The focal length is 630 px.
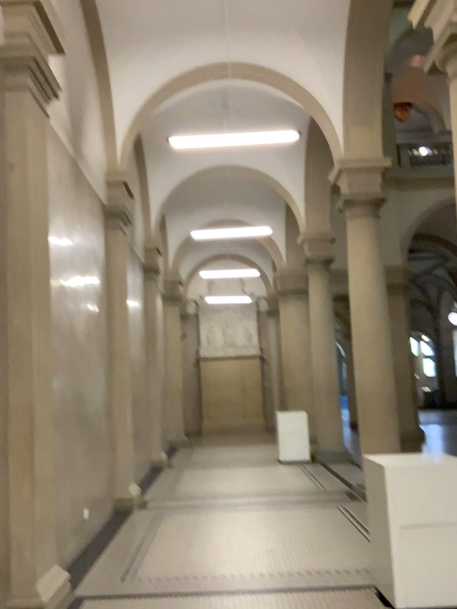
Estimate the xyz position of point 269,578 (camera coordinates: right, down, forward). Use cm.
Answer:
(31, 208, 476)

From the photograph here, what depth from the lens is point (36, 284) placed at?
4.78 meters

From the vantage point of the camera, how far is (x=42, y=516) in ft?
15.3

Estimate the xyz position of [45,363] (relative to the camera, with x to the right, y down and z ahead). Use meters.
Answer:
(-1.41, 0.46, 4.82)

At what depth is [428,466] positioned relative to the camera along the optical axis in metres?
4.46

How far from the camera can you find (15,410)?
14.7 feet

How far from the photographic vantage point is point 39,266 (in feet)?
15.8

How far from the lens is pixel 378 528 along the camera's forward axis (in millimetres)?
4465

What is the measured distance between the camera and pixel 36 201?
16.1 feet

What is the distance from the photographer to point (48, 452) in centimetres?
481

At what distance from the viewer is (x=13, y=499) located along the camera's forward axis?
4396mm

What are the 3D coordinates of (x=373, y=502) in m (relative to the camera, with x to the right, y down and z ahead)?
(1.03, 1.41, 4.51)
